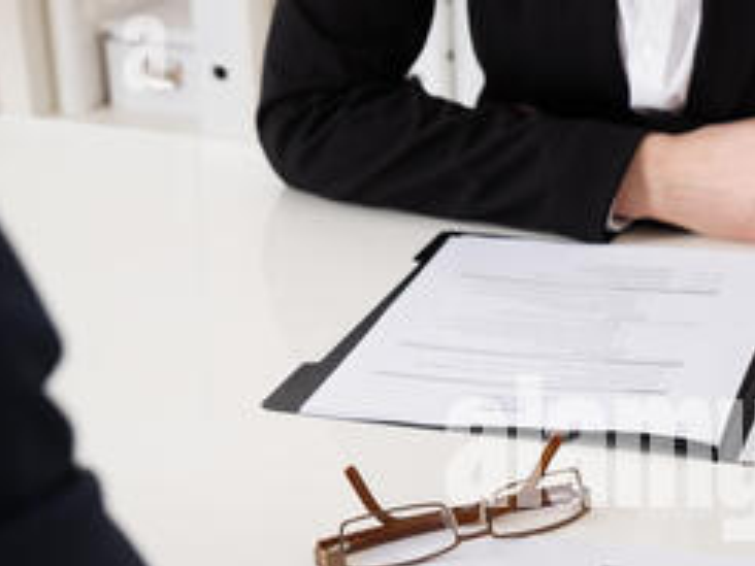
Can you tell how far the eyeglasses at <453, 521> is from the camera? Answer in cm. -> 109.2 centimeters
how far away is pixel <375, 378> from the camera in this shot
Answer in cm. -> 124.7 centimeters
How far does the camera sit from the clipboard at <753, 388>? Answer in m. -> 1.241 meters
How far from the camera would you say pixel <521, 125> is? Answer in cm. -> 150.1 centimeters
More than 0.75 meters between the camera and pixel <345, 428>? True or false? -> true
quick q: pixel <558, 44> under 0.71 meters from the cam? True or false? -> false
